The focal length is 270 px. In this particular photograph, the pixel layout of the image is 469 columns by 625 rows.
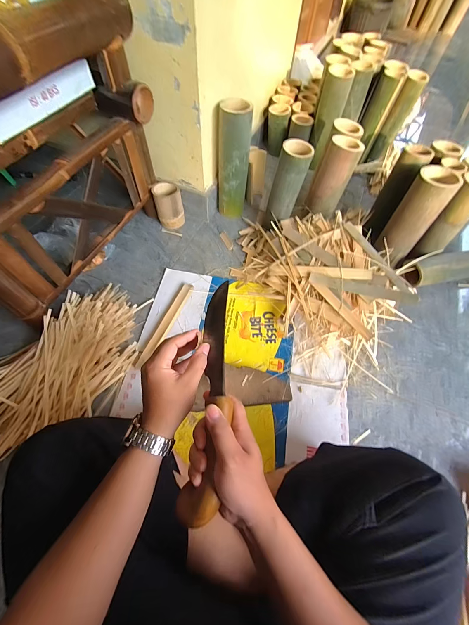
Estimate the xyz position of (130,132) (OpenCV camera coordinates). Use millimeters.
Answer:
(-269, -467, 701)

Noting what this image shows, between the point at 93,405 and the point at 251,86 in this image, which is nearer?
the point at 93,405

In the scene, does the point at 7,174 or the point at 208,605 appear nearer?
the point at 208,605

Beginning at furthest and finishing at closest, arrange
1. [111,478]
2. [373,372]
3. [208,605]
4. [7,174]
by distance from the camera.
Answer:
[7,174]
[373,372]
[208,605]
[111,478]

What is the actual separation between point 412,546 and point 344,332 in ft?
1.517

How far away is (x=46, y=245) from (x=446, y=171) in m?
1.139

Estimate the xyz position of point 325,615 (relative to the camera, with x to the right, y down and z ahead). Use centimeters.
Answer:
(8.9, 29.6, 26.4)

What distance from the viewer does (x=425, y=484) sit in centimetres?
37.9

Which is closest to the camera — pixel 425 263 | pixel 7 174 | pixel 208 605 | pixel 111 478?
pixel 111 478

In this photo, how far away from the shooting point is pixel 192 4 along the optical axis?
1.712ft

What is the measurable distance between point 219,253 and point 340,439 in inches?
24.68

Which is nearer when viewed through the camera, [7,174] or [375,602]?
[375,602]

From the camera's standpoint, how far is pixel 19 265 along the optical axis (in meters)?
0.552

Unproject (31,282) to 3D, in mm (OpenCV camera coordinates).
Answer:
(-442, -65, 589)

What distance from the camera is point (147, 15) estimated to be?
56.4 cm

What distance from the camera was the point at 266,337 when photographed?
2.407 ft

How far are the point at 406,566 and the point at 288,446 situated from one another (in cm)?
28.2

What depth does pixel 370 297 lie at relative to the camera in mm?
725

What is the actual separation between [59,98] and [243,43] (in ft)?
1.914

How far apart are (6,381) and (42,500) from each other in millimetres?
363

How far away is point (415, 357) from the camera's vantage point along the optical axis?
2.393ft

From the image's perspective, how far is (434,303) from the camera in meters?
0.830

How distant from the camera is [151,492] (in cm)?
34.7
